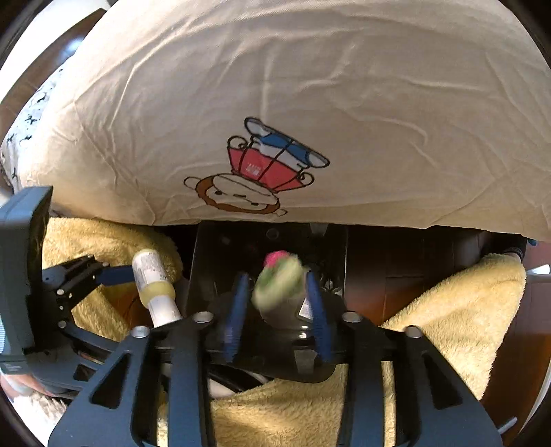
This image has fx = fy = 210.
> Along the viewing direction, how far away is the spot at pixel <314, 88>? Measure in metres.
0.071 metres.
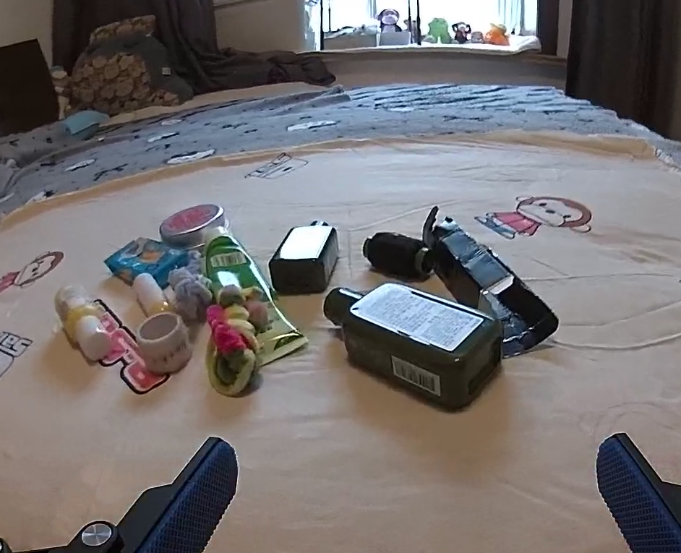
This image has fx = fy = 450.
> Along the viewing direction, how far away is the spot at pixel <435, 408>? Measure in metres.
0.209 metres.
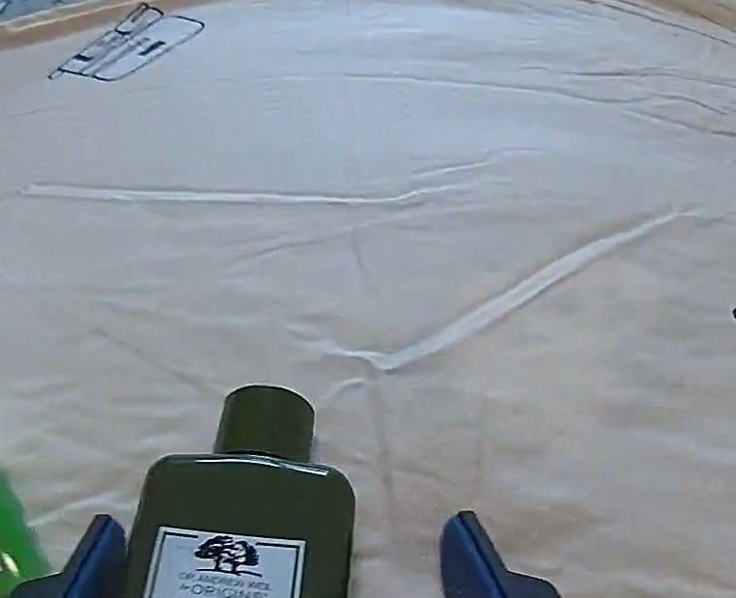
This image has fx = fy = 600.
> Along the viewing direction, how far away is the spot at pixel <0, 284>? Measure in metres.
0.168 metres.
